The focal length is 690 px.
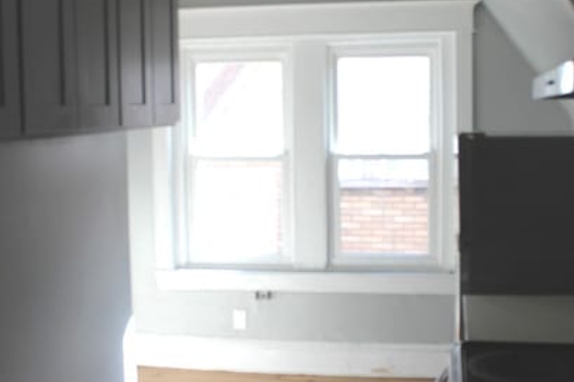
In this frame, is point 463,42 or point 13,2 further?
point 463,42

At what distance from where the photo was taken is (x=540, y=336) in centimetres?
201

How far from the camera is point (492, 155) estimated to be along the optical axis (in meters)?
2.35

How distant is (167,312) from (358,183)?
1.44m

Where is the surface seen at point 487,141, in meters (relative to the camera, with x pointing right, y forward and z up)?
(0.70, 2.35, 0.17)

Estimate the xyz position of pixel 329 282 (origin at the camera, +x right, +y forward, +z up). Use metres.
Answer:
(0.25, 4.12, -0.54)

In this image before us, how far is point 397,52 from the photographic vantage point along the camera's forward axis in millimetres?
4000

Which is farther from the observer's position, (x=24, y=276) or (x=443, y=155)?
(x=443, y=155)

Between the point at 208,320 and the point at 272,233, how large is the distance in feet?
2.18

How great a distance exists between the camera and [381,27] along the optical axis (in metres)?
3.86

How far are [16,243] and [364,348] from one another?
2369 millimetres

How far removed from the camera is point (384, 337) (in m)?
4.11

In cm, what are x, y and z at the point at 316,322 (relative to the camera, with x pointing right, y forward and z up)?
(18, 418, -78)

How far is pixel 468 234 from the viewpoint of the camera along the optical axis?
2.40m

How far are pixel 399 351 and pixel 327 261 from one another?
2.23 ft

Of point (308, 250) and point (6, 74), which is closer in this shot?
point (6, 74)

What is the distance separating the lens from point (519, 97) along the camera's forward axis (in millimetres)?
3782

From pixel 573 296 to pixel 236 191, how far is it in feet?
8.36

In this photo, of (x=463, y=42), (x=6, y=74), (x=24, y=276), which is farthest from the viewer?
(x=463, y=42)

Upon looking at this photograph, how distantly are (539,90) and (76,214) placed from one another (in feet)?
6.01

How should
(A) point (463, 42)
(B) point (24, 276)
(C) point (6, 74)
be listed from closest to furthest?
(C) point (6, 74) < (B) point (24, 276) < (A) point (463, 42)

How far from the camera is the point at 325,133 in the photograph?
4.06 meters

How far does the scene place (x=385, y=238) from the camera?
4163 millimetres
